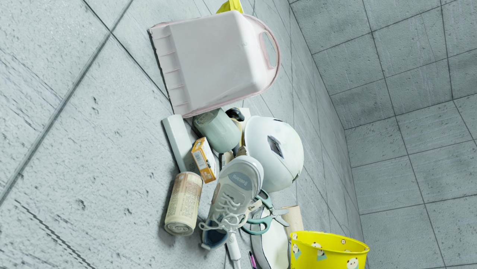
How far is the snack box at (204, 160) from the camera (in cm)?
76.6
